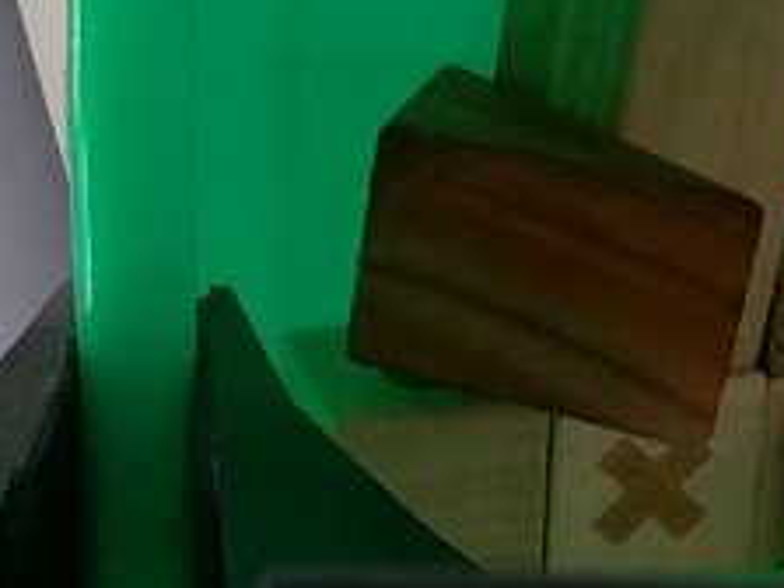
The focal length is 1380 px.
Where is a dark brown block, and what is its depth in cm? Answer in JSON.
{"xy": [547, 267], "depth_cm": 15.8}
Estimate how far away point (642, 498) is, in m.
0.169
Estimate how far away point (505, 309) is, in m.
0.160
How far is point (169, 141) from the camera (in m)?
0.112
